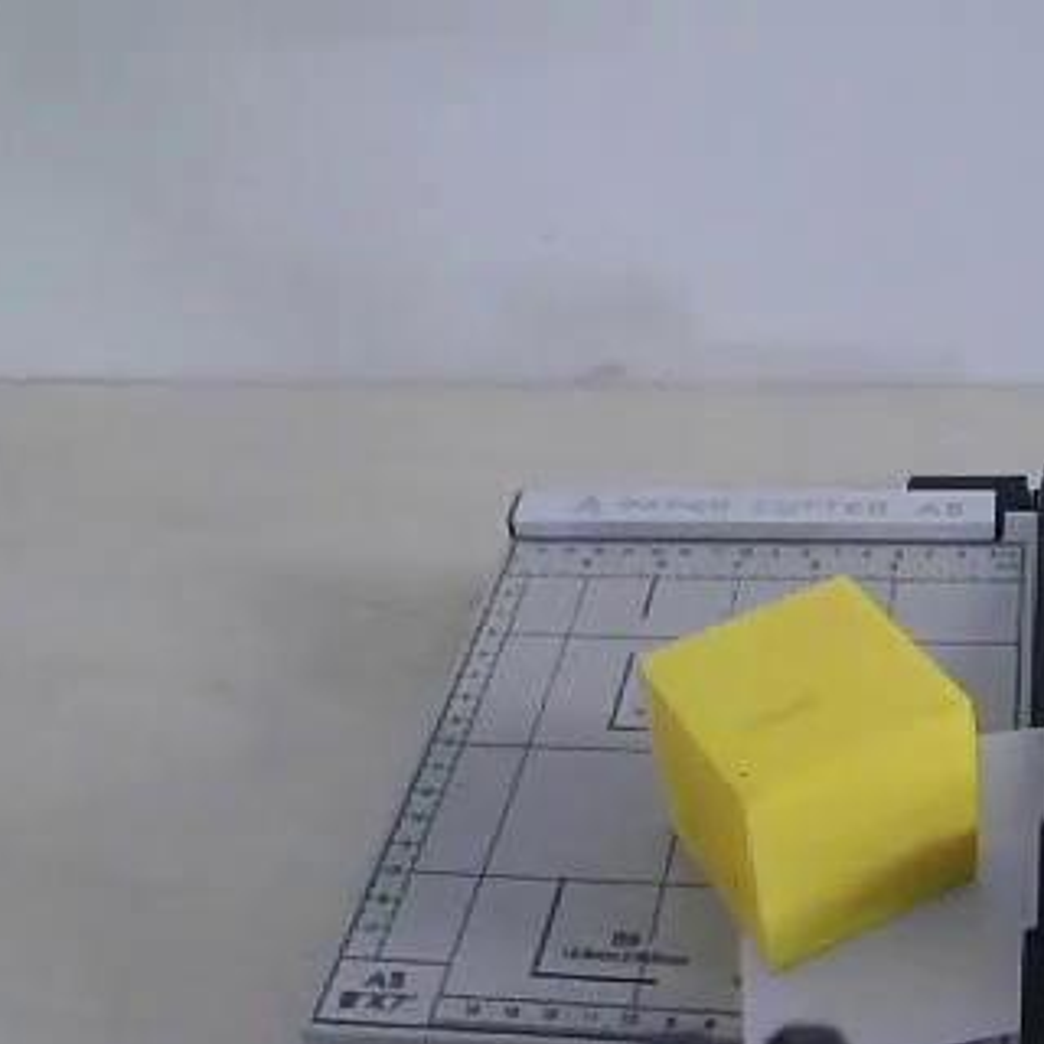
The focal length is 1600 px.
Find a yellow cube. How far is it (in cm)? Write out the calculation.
Position in the image: (810, 732)
Edge pixels: (748, 610), (893, 914)
Apparent size = sqrt((893 - 748)^2 + (914 - 610)^2) = 337 px
Physical size: about 8.4 cm
Depth = focal length * physical size / apparent size = 1600 * 8.4 / 337 = 39.9 cm
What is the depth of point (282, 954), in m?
0.470
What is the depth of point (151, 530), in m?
0.643
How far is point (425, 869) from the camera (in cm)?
43.5
